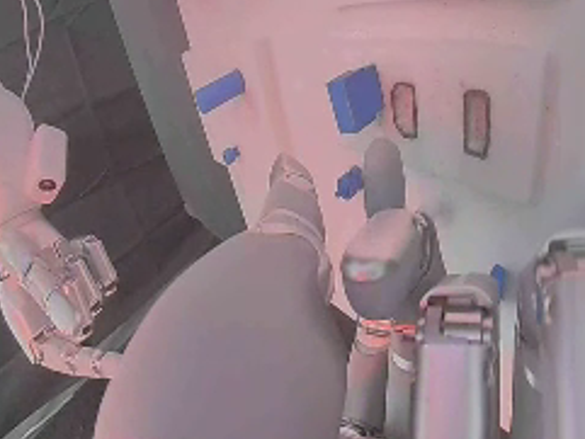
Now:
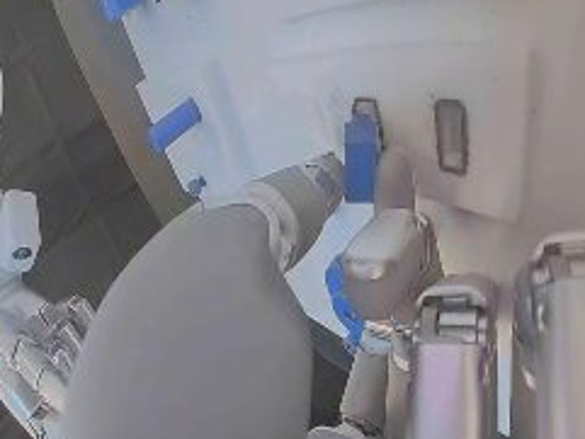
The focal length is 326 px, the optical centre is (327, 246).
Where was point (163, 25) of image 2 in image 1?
[218, 0]
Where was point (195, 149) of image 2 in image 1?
[234, 119]
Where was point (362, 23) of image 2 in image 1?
[408, 18]
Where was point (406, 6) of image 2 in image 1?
[447, 8]
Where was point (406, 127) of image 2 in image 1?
[438, 112]
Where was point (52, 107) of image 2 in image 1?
[85, 69]
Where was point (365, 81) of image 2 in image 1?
[406, 68]
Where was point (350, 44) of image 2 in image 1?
[396, 36]
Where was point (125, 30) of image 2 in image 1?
[175, 0]
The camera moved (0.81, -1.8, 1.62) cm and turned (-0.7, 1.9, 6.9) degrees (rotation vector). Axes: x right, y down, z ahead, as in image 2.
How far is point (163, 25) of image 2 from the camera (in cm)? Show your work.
In image 1: (218, 0)
Lens distortion: too large to triangulate
Depth ≈ 21.0 cm
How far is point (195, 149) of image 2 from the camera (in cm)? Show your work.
In image 1: (234, 119)
Lens distortion: too large to triangulate
Depth ≈ 25.5 cm
